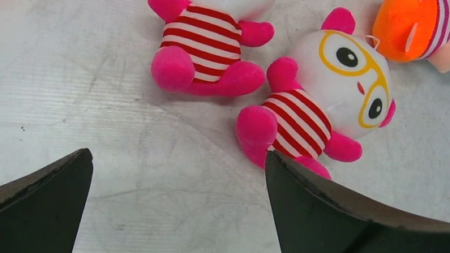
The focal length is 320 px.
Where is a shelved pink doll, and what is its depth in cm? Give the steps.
Pixel: (330, 99)
Endpoints: (255, 163), (379, 55)
Span in pixels = sqrt((379 - 255)^2 + (163 - 55)^2) = 164 px
True span ≈ 16.4 cm
Depth = focal length * true span / span in pixels = 320 * 16.4 / 164 = 32.0 cm
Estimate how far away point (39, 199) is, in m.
0.098
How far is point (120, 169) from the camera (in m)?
0.324
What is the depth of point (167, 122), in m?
0.339
